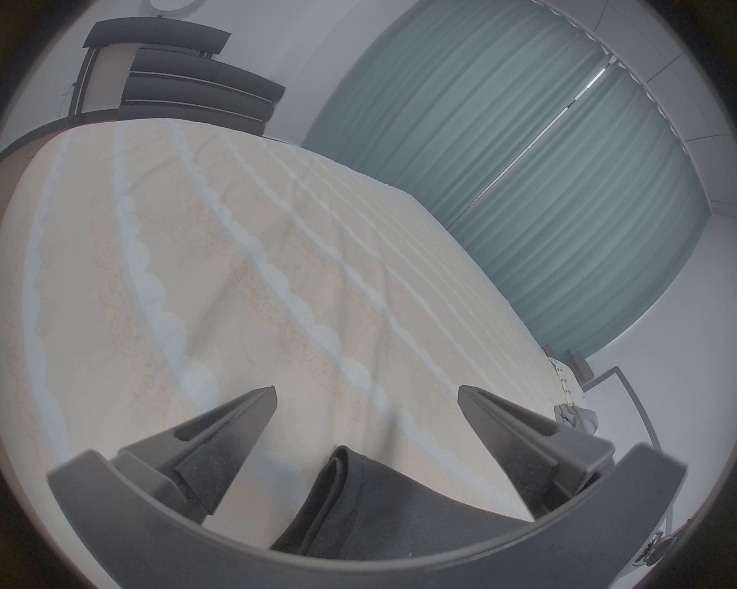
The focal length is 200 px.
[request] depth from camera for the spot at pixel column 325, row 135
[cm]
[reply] 155 centimeters
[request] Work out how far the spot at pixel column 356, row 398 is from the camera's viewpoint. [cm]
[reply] 12 centimeters
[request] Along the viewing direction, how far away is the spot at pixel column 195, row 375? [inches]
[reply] 3 inches
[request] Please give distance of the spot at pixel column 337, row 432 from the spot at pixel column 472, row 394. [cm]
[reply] 7 centimeters
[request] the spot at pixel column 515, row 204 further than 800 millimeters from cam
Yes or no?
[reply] yes
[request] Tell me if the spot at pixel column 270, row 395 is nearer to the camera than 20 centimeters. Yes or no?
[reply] yes
